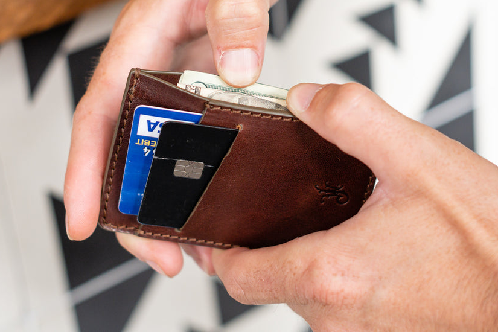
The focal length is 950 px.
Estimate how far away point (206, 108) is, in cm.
36.7
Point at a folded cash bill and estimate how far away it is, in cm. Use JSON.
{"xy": [232, 92], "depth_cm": 37.5}
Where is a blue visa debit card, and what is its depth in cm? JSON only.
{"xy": [145, 150], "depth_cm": 37.9}
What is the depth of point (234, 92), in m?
0.38
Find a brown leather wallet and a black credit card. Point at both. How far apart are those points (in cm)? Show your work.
Brown leather wallet: at (242, 178), depth: about 38.8 cm
Black credit card: at (181, 171), depth: about 38.2 cm
Gap across the image: about 2.5 cm
Depth gap = 38.8 - 38.2 = 0.6 cm
Straight-line distance = sqrt(gap across the image^2 + depth gap^2) = sqrt(2.5^2 + 0.6^2) = 2.6 cm
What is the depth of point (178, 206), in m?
0.39
